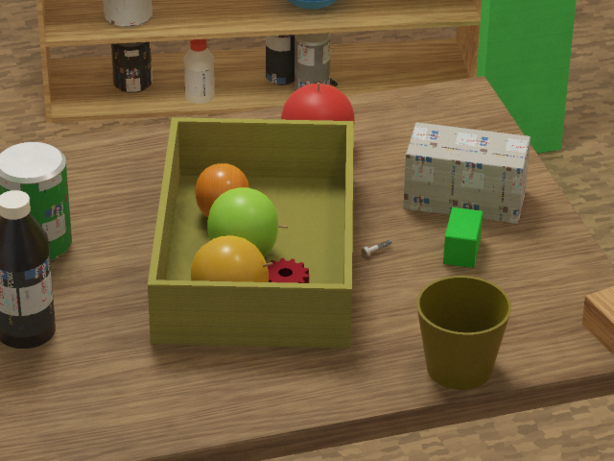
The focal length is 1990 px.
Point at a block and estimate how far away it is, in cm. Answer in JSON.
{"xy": [462, 237], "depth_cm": 207.7}
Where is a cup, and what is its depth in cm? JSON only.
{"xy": [461, 314], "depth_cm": 196.9}
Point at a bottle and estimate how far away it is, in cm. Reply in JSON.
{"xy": [24, 276], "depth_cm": 193.0}
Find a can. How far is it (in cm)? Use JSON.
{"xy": [42, 188], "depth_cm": 203.8}
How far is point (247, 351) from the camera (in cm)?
198.3
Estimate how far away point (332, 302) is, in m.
1.954
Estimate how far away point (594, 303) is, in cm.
199.0
